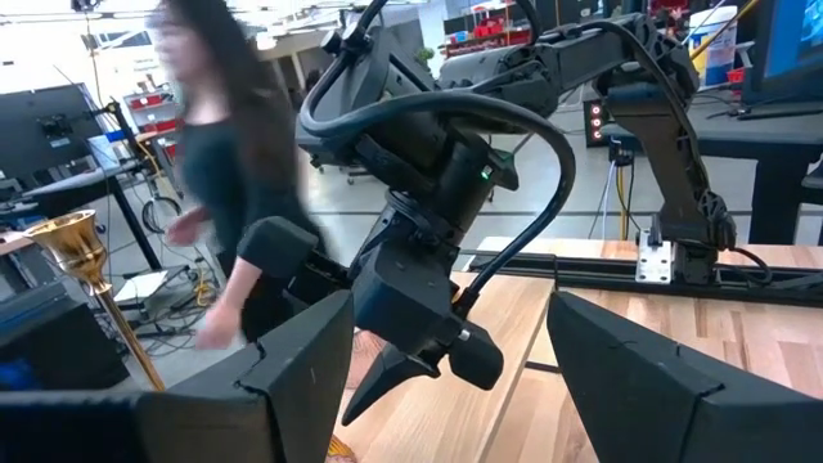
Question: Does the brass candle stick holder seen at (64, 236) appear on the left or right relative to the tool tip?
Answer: left

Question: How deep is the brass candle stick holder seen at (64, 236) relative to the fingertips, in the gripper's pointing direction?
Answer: 10.4 centimeters

